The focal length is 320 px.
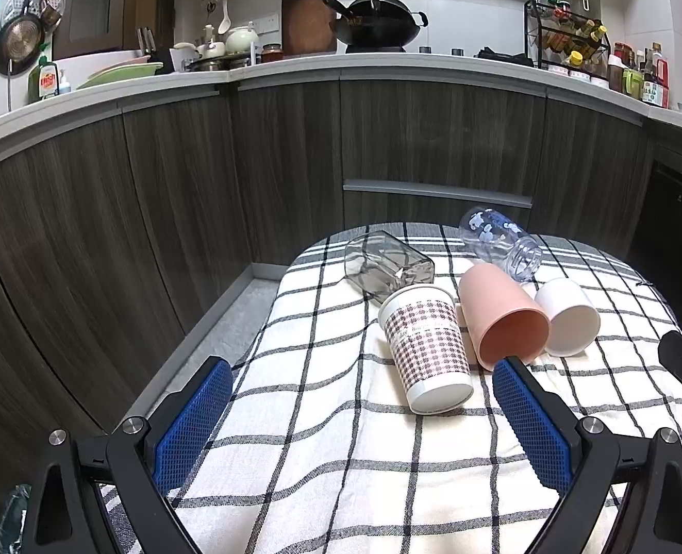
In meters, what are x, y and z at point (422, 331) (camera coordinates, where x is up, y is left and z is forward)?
(-0.042, -0.062, 0.236)

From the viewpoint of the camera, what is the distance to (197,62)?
3.690 feet

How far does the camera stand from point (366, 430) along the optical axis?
8.82 inches

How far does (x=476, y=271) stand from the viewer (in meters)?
0.309

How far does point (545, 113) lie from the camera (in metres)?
0.649

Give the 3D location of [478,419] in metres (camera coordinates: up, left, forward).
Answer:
(-0.117, -0.109, 0.222)

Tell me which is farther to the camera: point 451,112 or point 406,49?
point 406,49

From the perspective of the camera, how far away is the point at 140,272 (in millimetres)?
674

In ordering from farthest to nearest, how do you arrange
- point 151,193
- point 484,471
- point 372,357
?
point 151,193 → point 372,357 → point 484,471

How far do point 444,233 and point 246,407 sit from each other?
407 mm

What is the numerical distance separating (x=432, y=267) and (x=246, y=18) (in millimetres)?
1585

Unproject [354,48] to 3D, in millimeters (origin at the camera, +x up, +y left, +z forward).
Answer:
(793, -33, 896)

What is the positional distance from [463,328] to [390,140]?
2.253ft

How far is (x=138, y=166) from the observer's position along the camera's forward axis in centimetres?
60.8

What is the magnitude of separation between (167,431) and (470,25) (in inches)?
60.29

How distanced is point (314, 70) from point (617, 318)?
3.007 feet

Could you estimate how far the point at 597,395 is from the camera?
0.213m

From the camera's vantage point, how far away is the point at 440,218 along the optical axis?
0.915m

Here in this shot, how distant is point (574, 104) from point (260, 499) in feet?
3.364

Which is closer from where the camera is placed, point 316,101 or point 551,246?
point 551,246

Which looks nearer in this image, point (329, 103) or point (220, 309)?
point (329, 103)

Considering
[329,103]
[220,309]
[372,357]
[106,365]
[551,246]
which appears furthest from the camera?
[220,309]

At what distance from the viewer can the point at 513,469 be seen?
0.176 meters
